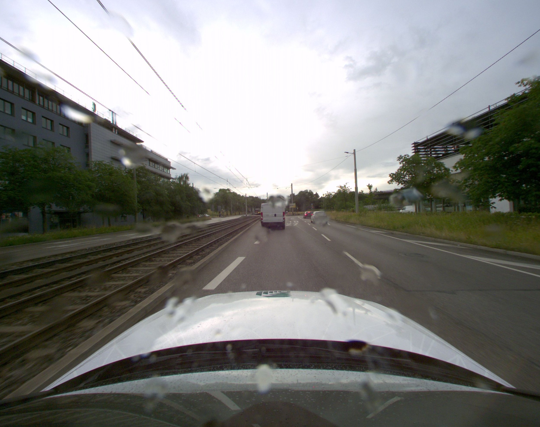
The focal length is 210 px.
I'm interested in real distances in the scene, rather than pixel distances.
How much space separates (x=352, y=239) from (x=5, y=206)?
28.8m

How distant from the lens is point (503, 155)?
10.7m

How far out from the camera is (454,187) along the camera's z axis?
1235 cm

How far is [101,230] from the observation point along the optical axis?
24.0 meters

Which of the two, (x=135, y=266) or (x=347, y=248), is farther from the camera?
(x=347, y=248)

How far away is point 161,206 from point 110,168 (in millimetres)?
11164

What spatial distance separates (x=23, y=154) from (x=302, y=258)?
2943 centimetres

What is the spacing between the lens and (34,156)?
20.1 m

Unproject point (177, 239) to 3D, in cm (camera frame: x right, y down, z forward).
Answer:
(-516, 145, 1176)

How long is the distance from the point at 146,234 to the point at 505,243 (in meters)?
18.5

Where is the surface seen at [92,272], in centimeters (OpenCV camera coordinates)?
(-481, 157, 572)

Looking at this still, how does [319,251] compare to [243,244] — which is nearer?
[319,251]

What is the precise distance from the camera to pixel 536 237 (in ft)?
22.5

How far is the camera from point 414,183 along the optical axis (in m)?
19.3

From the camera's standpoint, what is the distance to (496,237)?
7807mm

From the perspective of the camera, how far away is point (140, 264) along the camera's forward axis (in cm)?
658

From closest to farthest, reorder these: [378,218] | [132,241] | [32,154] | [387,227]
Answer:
[132,241], [387,227], [378,218], [32,154]

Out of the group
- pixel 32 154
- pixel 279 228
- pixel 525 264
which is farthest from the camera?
pixel 32 154

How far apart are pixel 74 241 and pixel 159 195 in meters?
24.4

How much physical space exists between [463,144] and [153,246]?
1853 centimetres

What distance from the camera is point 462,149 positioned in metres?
12.6

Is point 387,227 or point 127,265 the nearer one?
point 127,265

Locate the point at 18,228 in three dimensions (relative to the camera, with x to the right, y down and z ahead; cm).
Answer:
(-3446, 205, 2886)
